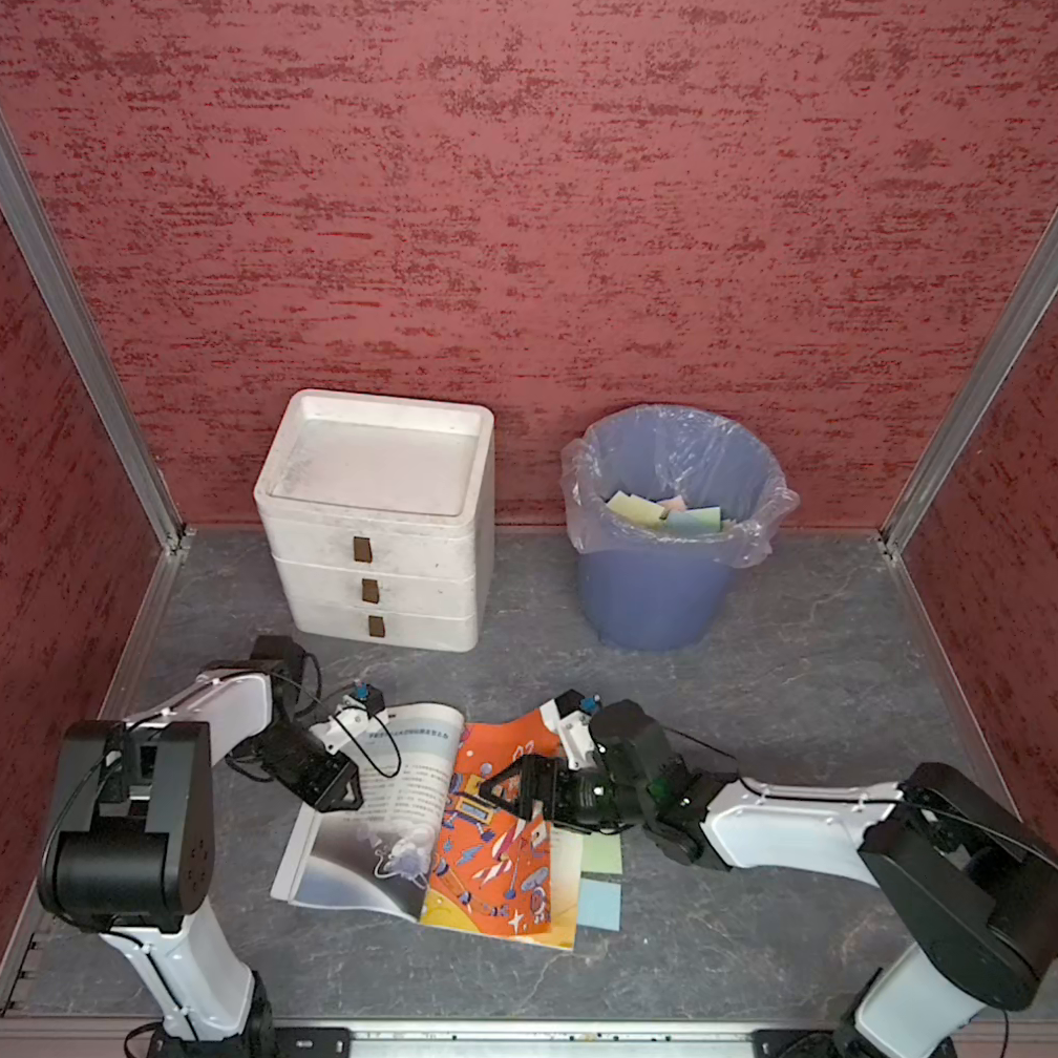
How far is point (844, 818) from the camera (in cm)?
53.3
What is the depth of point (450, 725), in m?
0.98
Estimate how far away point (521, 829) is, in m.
0.88
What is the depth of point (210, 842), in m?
0.54
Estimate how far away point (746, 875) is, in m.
0.88
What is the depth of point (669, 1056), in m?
0.77
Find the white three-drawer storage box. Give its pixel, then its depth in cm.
(382, 529), 90.8 cm
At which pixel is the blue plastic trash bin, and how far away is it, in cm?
(663, 540), 84.5 cm
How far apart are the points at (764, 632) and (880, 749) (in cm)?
22.0
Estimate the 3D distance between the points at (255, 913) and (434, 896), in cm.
20.1
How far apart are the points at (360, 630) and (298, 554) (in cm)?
14.6
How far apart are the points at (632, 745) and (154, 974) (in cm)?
42.1
